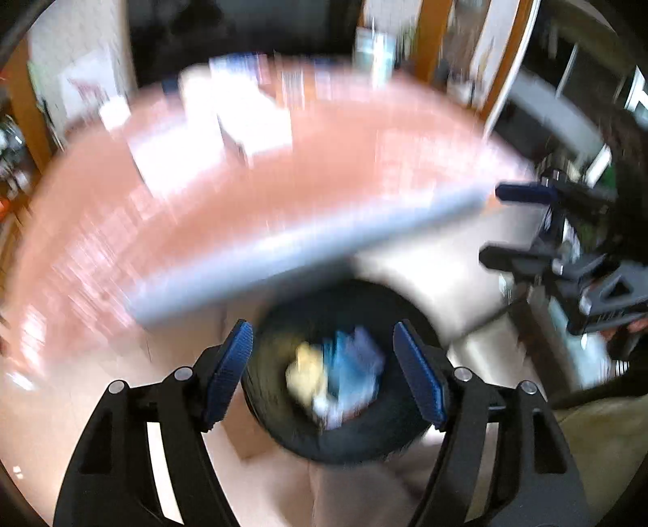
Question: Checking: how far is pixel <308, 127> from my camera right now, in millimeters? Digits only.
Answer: 237

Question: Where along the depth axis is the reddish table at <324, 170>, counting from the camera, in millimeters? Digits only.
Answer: 198

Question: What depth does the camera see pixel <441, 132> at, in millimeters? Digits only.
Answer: 284

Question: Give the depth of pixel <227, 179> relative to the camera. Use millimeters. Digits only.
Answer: 182

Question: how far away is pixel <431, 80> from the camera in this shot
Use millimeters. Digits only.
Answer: 1500

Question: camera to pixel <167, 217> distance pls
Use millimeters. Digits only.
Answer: 155

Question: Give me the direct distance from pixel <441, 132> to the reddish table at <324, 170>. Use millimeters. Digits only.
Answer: 215

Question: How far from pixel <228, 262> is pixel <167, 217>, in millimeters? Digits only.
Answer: 68

